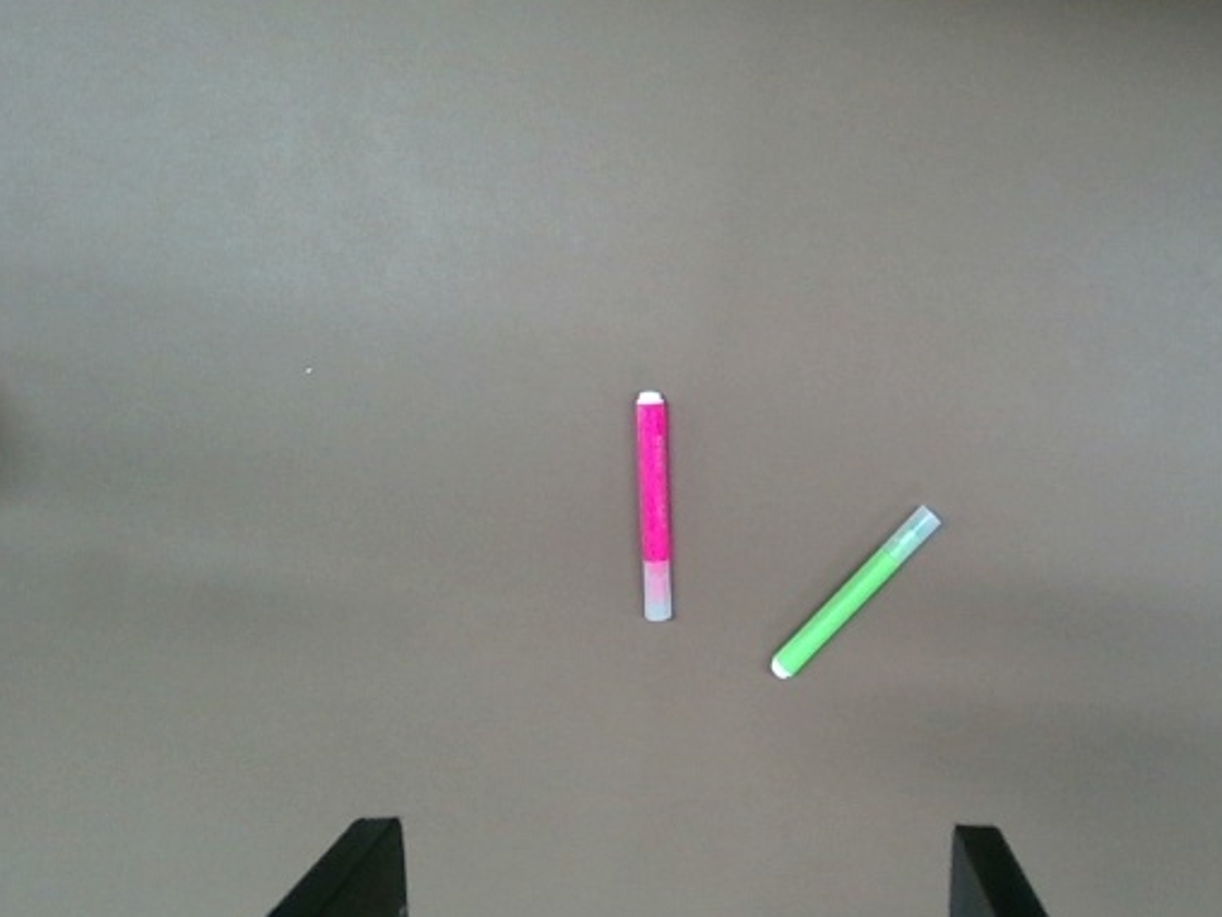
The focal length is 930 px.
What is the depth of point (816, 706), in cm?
56.9
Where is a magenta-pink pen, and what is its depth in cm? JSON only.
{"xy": [650, 403], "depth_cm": 52.4}
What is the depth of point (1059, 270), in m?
0.525
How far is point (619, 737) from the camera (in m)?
0.572
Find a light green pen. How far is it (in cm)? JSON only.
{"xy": [879, 566], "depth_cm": 54.4}
